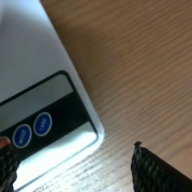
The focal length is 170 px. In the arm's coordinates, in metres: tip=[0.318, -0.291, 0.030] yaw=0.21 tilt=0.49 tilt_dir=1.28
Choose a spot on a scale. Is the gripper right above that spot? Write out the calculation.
Scale: pixel (24, 106)
Where the gripper would land: (67, 146)
Error right in the image: about -0.027 m
Error up in the image: about 0.027 m
Image right, in the arm's axes = (cos(yaw), sin(yaw)) = (cos(0.21), sin(0.21)) = (0.978, 0.208)
Image up, in the arm's axes = (-sin(yaw), cos(yaw)) = (-0.208, 0.978)
Move = error right * image right + error up * image up = -0.027 * (0.978, 0.208) + 0.027 * (-0.208, 0.978) = (-0.032, 0.021) m
Target = tip + move = (0.318, -0.291) + (-0.032, 0.021) = (0.286, -0.270) m
Length of the move = sqrt((-0.032)^2 + 0.021^2) = 0.038 m
Lined up (within 0.02 m)? 0.038 >= 0.02, so no
